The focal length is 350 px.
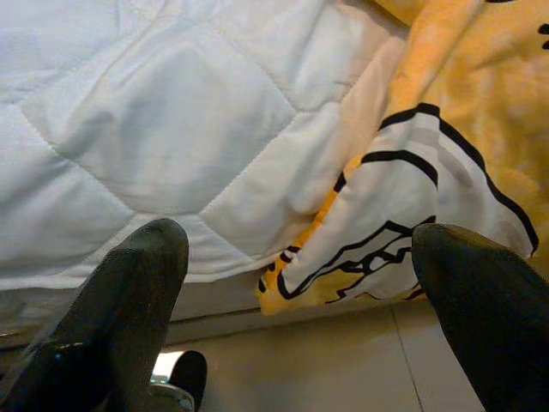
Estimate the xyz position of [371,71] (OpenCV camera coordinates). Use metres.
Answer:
(0.063, -0.088, 0.228)

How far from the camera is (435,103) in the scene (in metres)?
0.214

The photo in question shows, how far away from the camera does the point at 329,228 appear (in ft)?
0.739

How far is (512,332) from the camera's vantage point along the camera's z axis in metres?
0.064

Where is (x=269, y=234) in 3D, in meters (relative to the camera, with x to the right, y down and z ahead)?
(-0.004, 0.020, 0.238)

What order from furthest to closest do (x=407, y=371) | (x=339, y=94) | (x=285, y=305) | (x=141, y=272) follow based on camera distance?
1. (x=407, y=371)
2. (x=285, y=305)
3. (x=339, y=94)
4. (x=141, y=272)

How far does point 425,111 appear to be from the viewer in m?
0.212

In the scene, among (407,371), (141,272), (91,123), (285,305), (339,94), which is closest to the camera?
(141,272)

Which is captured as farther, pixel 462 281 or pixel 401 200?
pixel 401 200

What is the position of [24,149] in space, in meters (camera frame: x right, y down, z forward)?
(-0.128, -0.029, 0.178)

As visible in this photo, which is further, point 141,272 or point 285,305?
point 285,305

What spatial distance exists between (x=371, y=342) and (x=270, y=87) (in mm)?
687

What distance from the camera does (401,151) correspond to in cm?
21.0

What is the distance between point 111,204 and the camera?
195mm

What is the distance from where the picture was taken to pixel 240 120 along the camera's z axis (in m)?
0.203

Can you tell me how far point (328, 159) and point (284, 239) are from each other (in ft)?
0.211

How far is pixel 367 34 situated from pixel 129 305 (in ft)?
0.767

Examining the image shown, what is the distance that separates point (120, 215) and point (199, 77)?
3.54 inches

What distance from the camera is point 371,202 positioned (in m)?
0.220

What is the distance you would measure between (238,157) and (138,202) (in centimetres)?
6.2

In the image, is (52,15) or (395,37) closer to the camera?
(52,15)

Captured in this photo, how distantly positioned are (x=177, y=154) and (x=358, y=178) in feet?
0.356

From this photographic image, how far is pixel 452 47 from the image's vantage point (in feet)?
0.682
